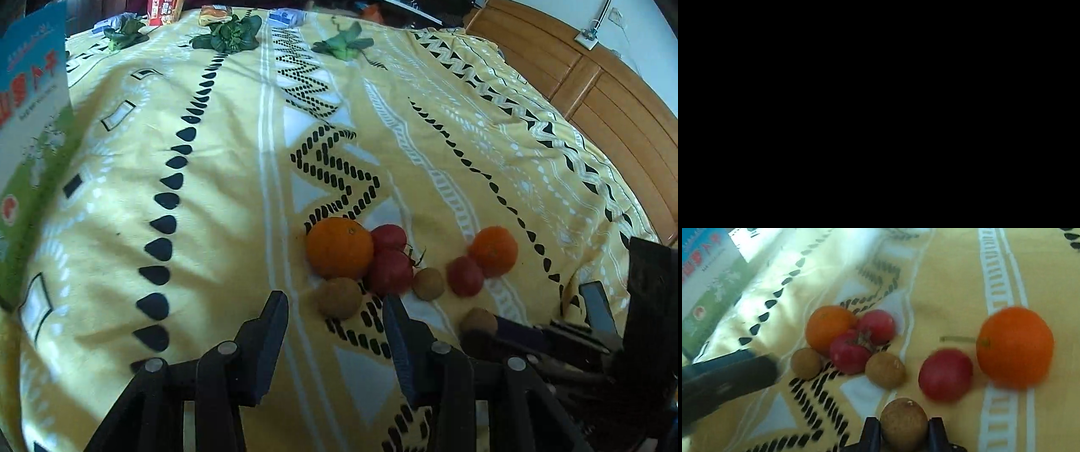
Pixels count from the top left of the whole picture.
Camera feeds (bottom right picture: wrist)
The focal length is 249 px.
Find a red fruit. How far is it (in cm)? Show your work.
Location: (945, 375)
Edge pixels: (918, 376), (973, 376)
Size in the image = 973 - 918 = 55 px
Real size: about 2.8 cm
Depth = focal length * real size / size in the image = 249 * 2.8 / 55 = 12.7 cm
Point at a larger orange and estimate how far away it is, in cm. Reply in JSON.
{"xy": [1016, 347], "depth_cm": 10.2}
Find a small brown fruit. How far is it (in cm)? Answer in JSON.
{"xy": [904, 424], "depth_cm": 10.9}
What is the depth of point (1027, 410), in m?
0.103
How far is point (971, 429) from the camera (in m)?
0.111
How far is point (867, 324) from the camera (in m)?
0.163
